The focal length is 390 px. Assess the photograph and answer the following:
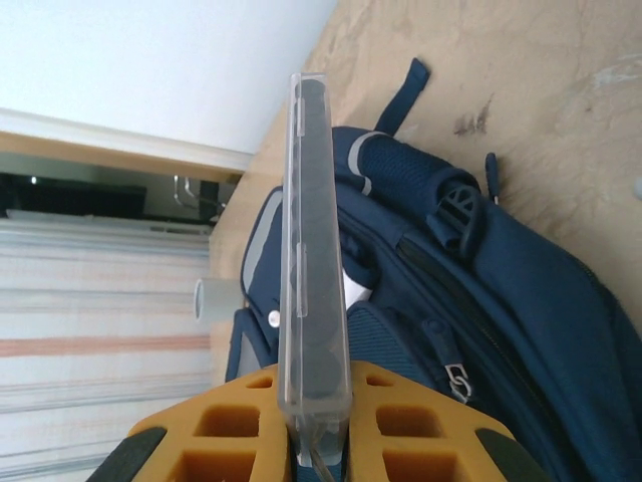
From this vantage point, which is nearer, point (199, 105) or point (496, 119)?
point (496, 119)

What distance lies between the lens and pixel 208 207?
2864 millimetres

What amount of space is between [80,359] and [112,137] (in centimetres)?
45.2

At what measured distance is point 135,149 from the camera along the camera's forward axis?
0.732 metres

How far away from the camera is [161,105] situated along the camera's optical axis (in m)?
0.636

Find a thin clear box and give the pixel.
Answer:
(312, 250)

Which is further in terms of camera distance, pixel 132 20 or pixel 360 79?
pixel 132 20

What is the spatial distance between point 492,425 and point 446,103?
10.18 inches

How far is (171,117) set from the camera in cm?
66.5

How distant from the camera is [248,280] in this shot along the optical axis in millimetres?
398

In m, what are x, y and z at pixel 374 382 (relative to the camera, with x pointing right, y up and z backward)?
(0.011, -0.030, -0.081)

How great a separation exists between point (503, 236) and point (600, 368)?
65 millimetres

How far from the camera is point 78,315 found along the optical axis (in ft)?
2.659

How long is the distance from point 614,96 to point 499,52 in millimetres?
83

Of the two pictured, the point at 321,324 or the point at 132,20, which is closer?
the point at 321,324

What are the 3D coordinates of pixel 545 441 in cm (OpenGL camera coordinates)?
(8.4, -7.6, -14.7)

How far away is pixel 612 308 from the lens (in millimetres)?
163

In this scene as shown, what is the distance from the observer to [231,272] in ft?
2.522
